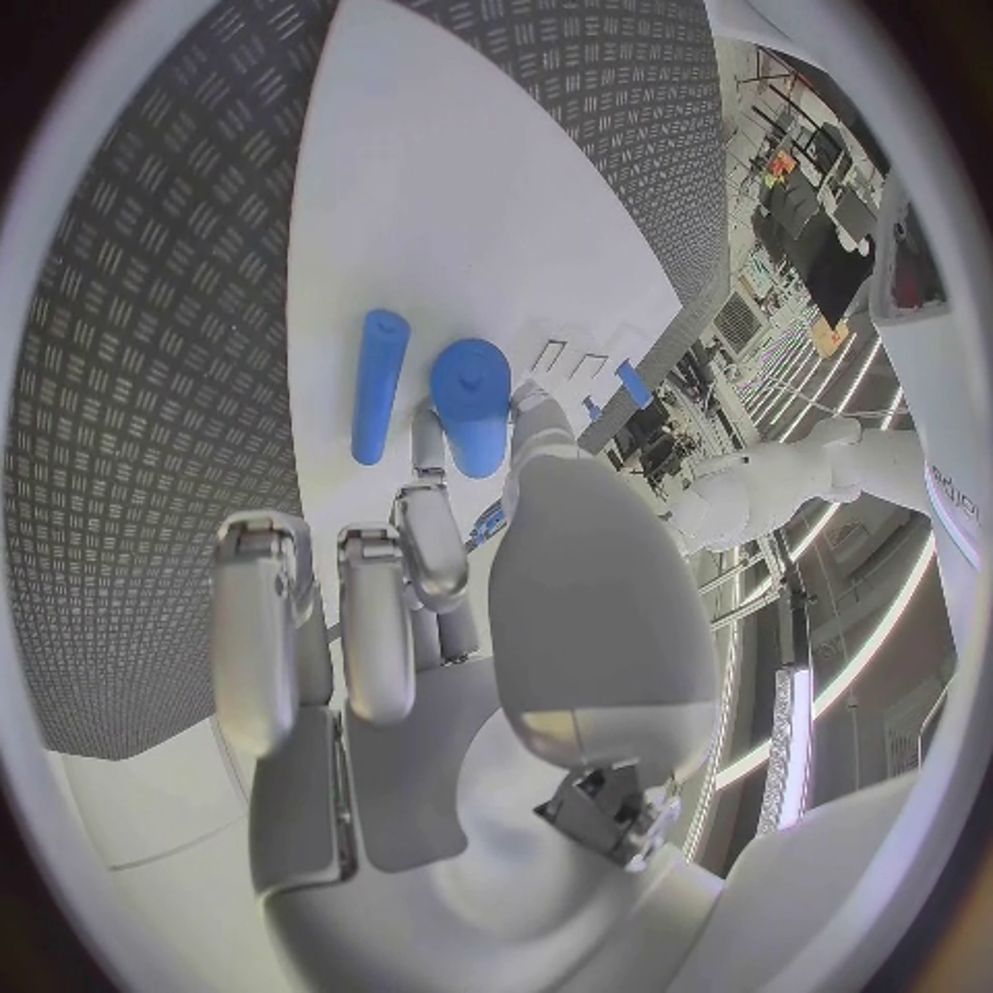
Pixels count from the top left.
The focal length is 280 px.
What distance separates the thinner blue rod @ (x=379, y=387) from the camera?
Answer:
That's 8.3 centimeters.
